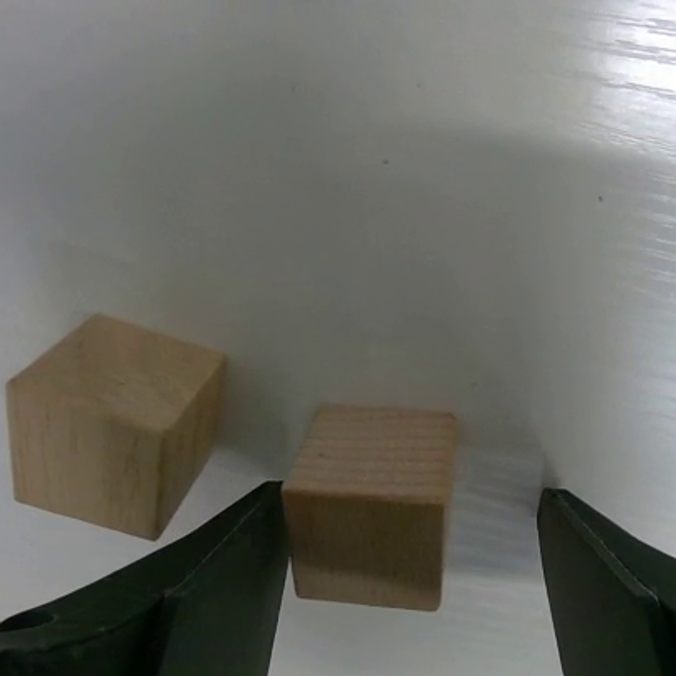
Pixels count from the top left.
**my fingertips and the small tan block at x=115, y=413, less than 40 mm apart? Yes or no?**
no

